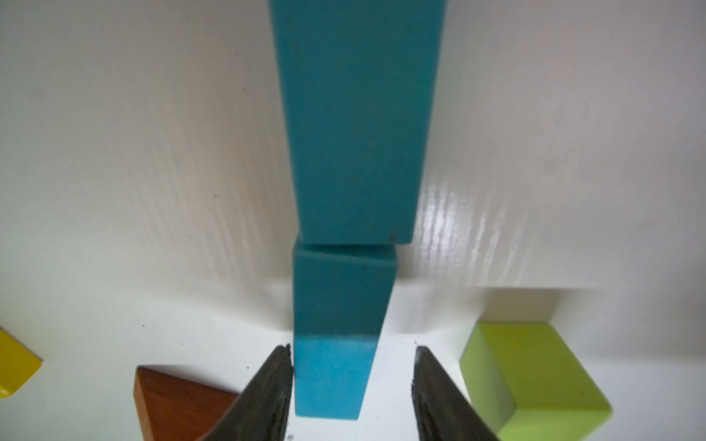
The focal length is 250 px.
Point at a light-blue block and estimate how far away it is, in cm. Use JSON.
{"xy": [332, 359], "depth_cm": 8.3}
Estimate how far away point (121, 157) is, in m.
0.067
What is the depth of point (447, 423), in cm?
6.2
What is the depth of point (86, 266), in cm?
8.7
